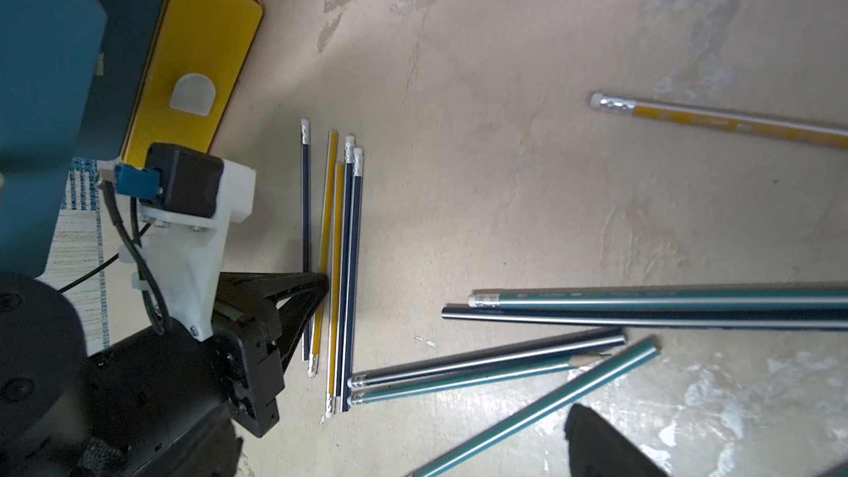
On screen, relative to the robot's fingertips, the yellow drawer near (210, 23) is higher.
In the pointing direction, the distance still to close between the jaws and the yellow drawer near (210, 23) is 10.9 inches.
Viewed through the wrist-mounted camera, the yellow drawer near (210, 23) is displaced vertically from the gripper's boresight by 4.0 inches up.
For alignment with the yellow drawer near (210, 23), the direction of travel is left.
